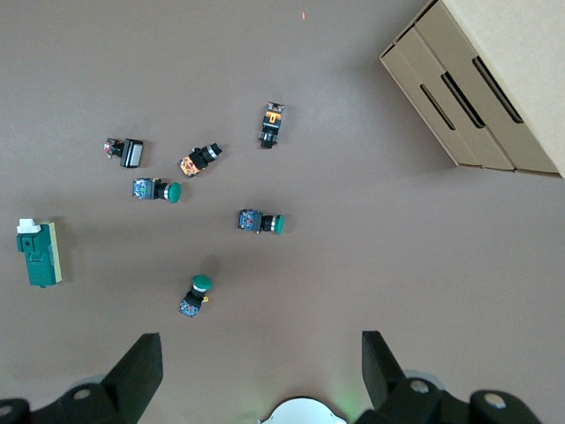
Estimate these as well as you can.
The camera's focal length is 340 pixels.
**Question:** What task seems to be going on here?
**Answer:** Possibly picking up or sorting small objects

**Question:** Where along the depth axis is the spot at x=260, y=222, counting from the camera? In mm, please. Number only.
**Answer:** 620

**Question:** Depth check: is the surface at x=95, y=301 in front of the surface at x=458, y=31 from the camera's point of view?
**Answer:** No

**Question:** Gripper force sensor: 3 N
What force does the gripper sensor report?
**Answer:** 3 N

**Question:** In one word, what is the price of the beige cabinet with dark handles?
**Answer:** Unknown

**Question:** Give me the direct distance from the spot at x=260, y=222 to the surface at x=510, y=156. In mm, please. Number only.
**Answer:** 392

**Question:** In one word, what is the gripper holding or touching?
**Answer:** Nothing

